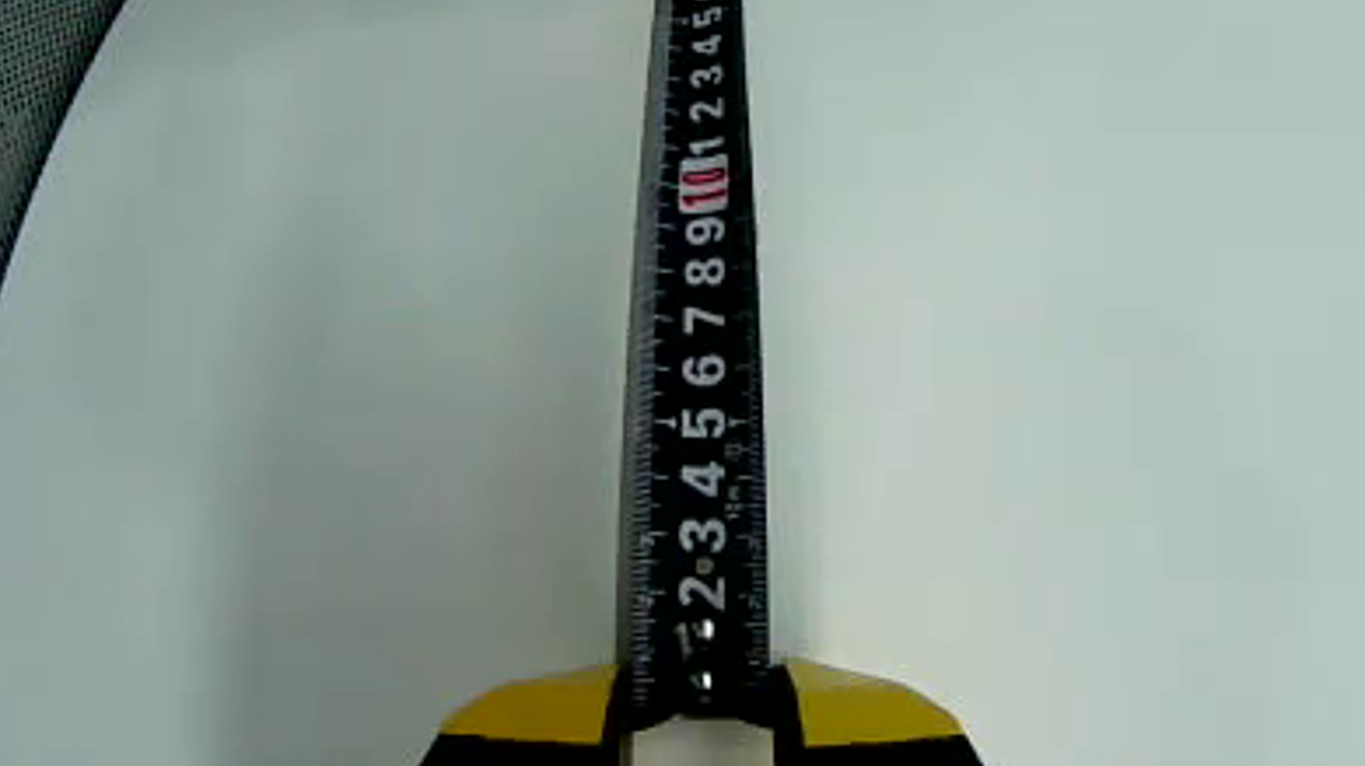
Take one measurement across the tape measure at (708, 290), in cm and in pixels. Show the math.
Real span: about 2.3 cm
Endpoints: (635, 290), (757, 290)
Span in the image = 757 - 635 = 122 px
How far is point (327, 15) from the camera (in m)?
0.192
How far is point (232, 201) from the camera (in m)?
0.170
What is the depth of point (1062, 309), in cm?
15.2
